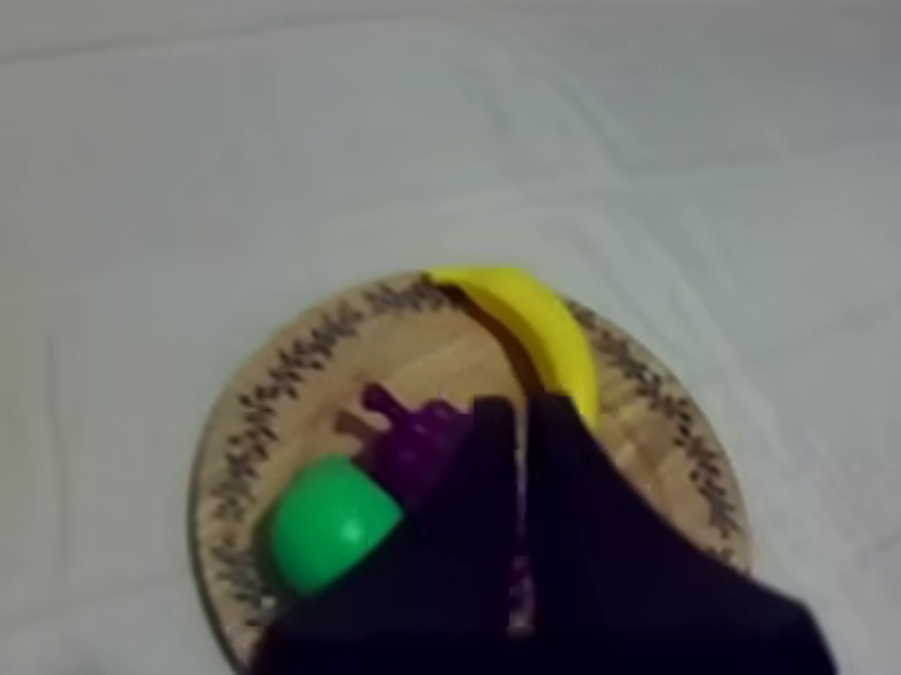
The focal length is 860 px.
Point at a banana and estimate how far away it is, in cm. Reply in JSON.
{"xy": [505, 293], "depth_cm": 53.4}
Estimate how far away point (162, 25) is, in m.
0.632
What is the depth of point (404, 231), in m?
0.607
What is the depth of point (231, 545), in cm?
41.5
